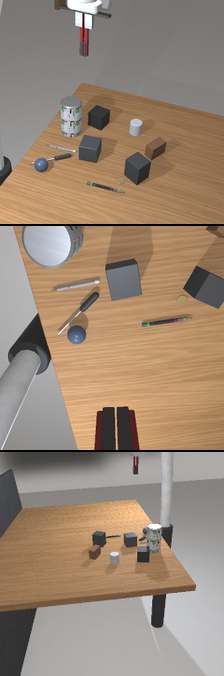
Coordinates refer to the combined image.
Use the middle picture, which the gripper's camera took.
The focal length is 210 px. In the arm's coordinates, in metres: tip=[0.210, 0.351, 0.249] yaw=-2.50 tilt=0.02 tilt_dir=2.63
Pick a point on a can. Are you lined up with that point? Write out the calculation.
Can: at (52, 244)
Spot straight below the gripper: (110, 285)
Gap right in the image ≈ -0.072 m
Gap up in the image ≈ 0.071 m
Image right, in the arm's axes = (cos(yaw), sin(yaw)) = (cos(-2.50), sin(-2.50)) = (-0.801, -0.598)
Image up, in the arm's axes = (-sin(yaw), cos(yaw)) = (0.598, -0.801)
Move = gap right * image right + gap up * image up = -0.072 * (-0.801, -0.598) + 0.071 * (0.598, -0.801) = (0.100, -0.014) m
New position = tip + move = (0.210, 0.351) + (0.100, -0.014) = (0.310, 0.337) m
Distance to move = sqrt(0.100^2 + (-0.014)^2) = 0.101 m
Lined up (within 0.02 m)? 0.101 >= 0.02, so no
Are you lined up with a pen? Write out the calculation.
Pen: at (76, 285)
Spot straight below the gripper: (110, 285)
Gap right in the image ≈ -0.065 m
Gap up in the image ≈ -0.012 m
Image right, in the arm's axes = (cos(yaw), sin(yaw)) = (cos(-2.50), sin(-2.50)) = (-0.801, -0.598)
Image up, in the arm's axes = (-sin(yaw), cos(yaw)) = (0.598, -0.801)
Move = gap right * image right + gap up * image up = -0.065 * (-0.801, -0.598) + (-0.012) * (0.598, -0.801) = (0.045, 0.048) m
New position = tip + move = (0.210, 0.351) + (0.045, 0.048) = (0.255, 0.399) m
Distance to move = sqrt(0.045^2 + 0.048^2) = 0.066 m
Lined up (within 0.02 m)? 0.066 >= 0.02, so no
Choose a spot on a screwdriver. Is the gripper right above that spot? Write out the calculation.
Screwdriver: at (83, 307)
Spot straight below the gripper: (110, 285)
Gap right in the image ≈ -0.055 m
Gap up in the image ≈ -0.055 m
Image right, in the arm's axes = (cos(yaw), sin(yaw)) = (cos(-2.50), sin(-2.50)) = (-0.801, -0.598)
Image up, in the arm's axes = (-sin(yaw), cos(yaw)) = (0.598, -0.801)
Move = gap right * image right + gap up * image up = -0.055 * (-0.801, -0.598) + (-0.055) * (0.598, -0.801) = (0.011, 0.077) m
New position = tip + move = (0.210, 0.351) + (0.011, 0.077) = (0.221, 0.428) m
Distance to move = sqrt(0.011^2 + 0.077^2) = 0.078 m
Lined up (within 0.02 m)? 0.078 >= 0.02, so no
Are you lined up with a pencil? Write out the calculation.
Pencil: at (165, 321)
Spot straight below the gripper: (110, 285)
Gap right in the image ≈ 0.113 m
Gap up in the image ≈ -0.094 m
Image right, in the arm's axes = (cos(yaw), sin(yaw)) = (cos(-2.50), sin(-2.50)) = (-0.801, -0.598)
Image up, in the arm's axes = (-sin(yaw), cos(yaw)) = (0.598, -0.801)
Move = gap right * image right + gap up * image up = 0.113 * (-0.801, -0.598) + (-0.094) * (0.598, -0.801) = (-0.147, 0.008) m
New position = tip + move = (0.210, 0.351) + (-0.147, 0.008) = (0.063, 0.359) m
Distance to move = sqrt((-0.147)^2 + 0.008^2) = 0.147 m
Lined up (within 0.02 m)? 0.147 >= 0.02, so no
